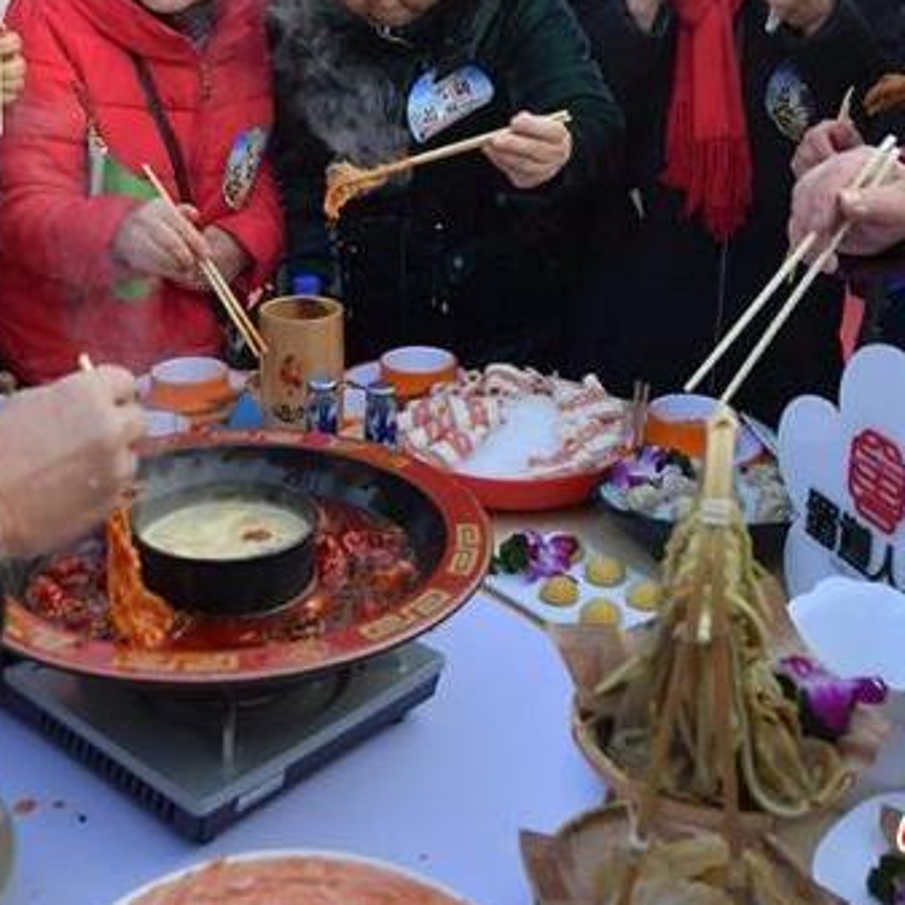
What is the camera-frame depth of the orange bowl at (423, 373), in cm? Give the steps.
Edge pixels: (379, 368), (457, 368)
True size parallel to the image plane: about 15.9 cm
Size in pixels = 457 - 379 = 78 px
Focal length: about 1280 px
Distance from the camera = focal length * true size / size in pixels = 1280 * 15.9 / 78 = 260.9 cm
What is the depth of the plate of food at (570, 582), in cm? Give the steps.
Edge pixels: (486, 580), (653, 580)
True size parallel to the image plane: about 26.5 cm
Size in pixels = 653 - 486 = 167 px
Distance from the camera = focal length * true size / size in pixels = 1280 * 26.5 / 167 = 203.1 cm
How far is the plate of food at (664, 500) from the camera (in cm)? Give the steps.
Edge pixels: (595, 502), (789, 505)
True size parallel to the image plane: about 32.2 cm
Size in pixels = sqrt((789 - 595)^2 + (505 - 502)^2) = 194 px
Distance from the camera = focal length * true size / size in pixels = 1280 * 32.2 / 194 = 212.5 cm
